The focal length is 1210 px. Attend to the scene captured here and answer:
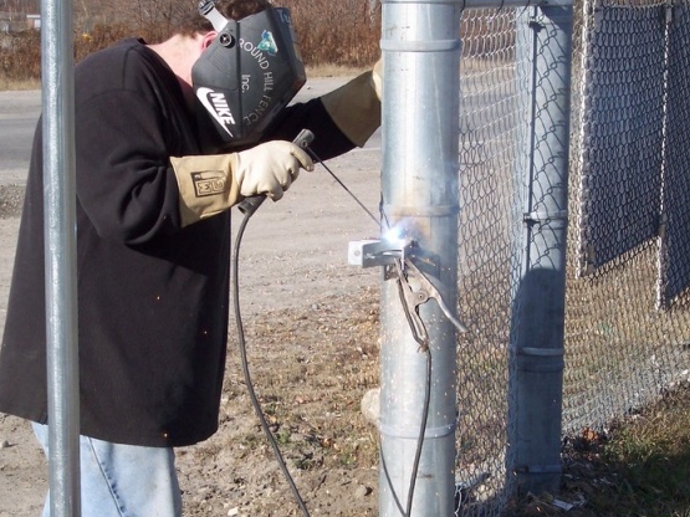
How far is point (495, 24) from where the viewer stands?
3.95m

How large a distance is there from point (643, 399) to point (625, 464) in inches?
31.7

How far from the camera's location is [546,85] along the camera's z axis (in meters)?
4.04

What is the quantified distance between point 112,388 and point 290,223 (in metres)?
6.91

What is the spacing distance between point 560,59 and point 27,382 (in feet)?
6.70

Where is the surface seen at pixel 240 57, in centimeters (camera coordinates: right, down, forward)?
(-26, -50, 302)

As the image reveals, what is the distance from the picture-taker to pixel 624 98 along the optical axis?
4.92 m

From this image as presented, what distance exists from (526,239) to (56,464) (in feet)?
7.94

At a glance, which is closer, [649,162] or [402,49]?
[402,49]

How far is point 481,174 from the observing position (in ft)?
13.3

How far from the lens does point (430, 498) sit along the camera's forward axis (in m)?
2.95

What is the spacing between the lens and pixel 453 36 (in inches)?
111

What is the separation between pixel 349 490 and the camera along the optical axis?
14.5ft

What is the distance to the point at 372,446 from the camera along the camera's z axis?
4777 mm

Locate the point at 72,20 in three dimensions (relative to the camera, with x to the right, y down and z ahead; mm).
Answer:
(-436, -381, 1926)

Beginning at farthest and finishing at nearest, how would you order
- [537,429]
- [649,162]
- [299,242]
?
[299,242] → [649,162] → [537,429]

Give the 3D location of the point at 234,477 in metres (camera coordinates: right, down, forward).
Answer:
(-0.43, 0.84, 4.65)

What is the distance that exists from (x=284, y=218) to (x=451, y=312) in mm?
7321

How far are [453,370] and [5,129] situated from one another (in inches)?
592

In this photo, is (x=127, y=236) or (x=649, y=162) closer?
(x=127, y=236)

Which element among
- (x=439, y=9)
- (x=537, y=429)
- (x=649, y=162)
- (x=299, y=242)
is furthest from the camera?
(x=299, y=242)

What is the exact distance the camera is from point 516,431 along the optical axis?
167 inches

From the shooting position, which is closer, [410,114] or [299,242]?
[410,114]
